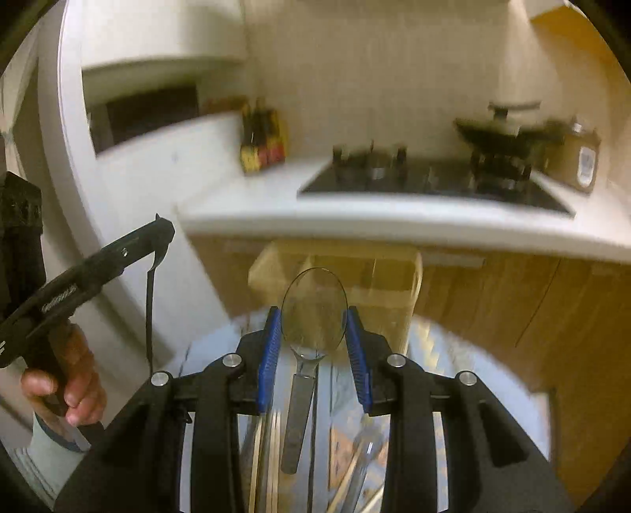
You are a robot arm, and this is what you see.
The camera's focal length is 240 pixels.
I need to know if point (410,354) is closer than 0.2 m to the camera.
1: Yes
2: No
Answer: 2
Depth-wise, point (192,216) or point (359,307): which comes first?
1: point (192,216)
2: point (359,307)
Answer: 2
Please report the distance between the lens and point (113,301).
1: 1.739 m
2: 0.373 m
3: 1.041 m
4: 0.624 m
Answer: 4
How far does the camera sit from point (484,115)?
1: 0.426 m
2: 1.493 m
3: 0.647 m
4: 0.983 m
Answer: 3
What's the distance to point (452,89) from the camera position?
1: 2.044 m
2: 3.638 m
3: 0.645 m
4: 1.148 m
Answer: 3
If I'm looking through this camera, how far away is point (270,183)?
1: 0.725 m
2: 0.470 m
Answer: 1
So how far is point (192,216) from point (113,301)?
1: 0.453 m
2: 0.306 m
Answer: 1
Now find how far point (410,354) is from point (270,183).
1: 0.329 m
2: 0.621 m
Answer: 2
